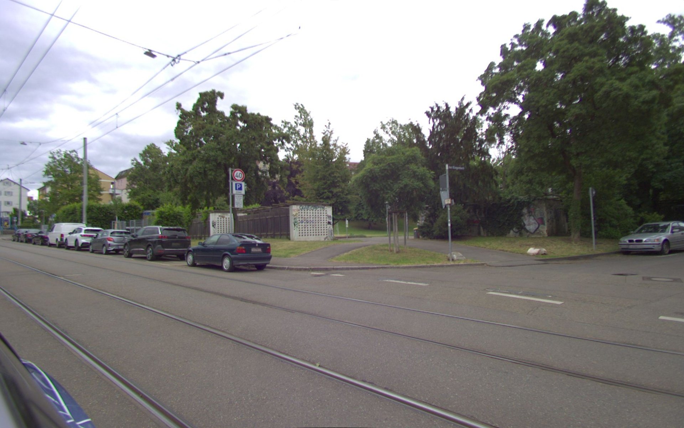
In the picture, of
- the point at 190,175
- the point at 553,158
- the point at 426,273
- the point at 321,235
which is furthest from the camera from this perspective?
the point at 321,235

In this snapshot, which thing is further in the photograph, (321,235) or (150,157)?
(150,157)

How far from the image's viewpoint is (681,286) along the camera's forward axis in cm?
845

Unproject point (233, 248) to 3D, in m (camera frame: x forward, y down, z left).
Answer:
(12.62, 1.21, 3.66)

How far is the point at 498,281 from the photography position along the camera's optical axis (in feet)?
32.9

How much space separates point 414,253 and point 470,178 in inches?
372

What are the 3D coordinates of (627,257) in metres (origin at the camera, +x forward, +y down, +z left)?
(15.45, 1.88, -12.66)

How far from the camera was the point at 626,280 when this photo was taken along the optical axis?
9.33 m

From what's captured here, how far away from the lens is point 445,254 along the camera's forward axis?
16859 millimetres

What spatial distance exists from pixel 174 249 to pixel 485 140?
799 inches

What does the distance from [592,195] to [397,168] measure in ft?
41.9

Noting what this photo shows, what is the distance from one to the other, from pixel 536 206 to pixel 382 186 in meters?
12.4

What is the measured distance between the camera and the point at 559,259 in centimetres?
1498

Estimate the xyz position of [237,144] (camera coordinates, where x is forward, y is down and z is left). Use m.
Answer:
(18.78, -3.48, 5.23)

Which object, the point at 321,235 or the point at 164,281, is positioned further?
the point at 321,235

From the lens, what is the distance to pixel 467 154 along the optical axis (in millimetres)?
23103

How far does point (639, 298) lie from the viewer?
24.7 ft

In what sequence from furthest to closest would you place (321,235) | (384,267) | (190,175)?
(321,235), (190,175), (384,267)

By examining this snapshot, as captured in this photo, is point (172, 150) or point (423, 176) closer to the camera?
point (423, 176)

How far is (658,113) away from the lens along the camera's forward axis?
50.8 feet

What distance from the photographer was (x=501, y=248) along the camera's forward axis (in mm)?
18291

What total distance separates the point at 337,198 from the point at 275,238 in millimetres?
9105

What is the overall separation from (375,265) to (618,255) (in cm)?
1184
